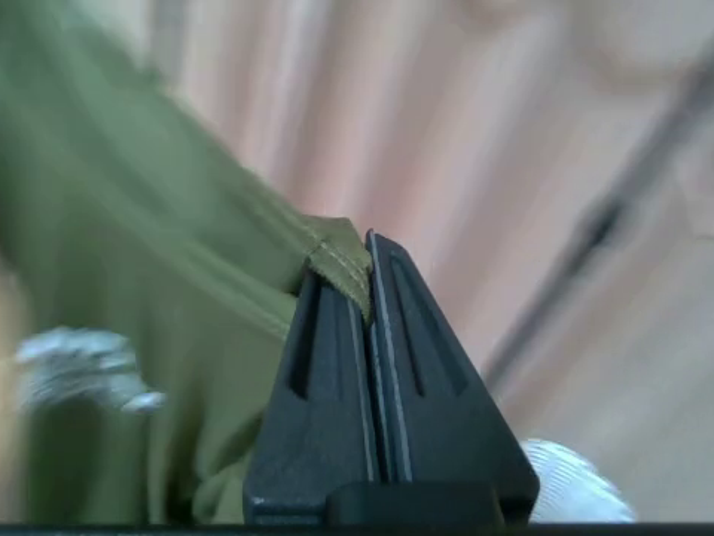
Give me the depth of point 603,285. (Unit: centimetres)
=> 77
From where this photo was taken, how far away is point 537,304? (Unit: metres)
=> 0.84
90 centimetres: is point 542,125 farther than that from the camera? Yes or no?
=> no
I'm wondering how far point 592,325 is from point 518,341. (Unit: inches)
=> 5
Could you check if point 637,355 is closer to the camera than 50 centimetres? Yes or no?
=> no
